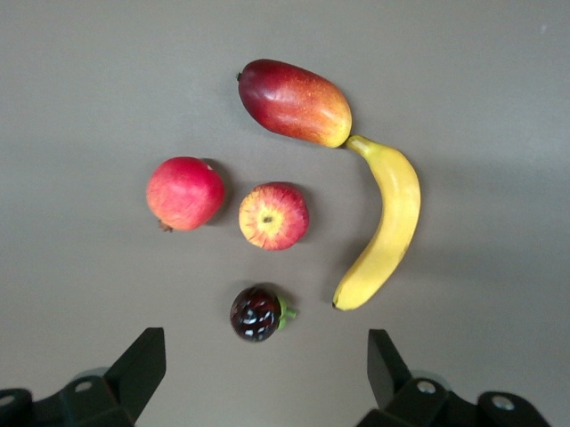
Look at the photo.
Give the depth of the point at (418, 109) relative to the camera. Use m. Approx. 0.356 m.
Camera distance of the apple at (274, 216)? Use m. Approx. 0.339 m.
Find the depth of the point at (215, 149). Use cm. Approx. 39.9 cm.
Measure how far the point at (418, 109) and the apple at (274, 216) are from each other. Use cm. Approx. 18.6 cm.
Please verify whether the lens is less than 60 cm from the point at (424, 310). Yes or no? Yes.
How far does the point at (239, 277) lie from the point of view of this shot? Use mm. Approx. 426 mm.
